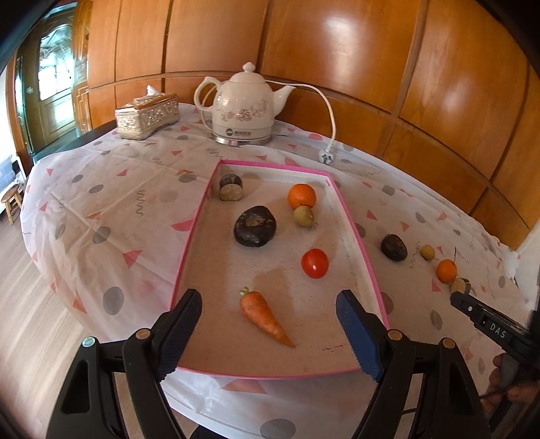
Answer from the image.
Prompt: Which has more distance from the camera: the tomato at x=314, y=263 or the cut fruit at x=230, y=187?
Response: Farther: the cut fruit

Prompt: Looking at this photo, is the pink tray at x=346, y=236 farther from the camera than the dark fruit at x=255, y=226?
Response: yes

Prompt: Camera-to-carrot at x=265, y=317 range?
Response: Maybe 0.162 m.

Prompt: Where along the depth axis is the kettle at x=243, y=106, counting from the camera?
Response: Somewhere near 0.374 m.

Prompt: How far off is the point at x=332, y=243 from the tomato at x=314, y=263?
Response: Somewhere around 0.067 m.

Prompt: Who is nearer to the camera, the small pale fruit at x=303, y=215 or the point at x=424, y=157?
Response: It looks like the small pale fruit at x=303, y=215 is nearer.

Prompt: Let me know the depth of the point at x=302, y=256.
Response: That's 0.235 m.

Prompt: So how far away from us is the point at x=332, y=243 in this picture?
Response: Somewhere near 0.256 m.

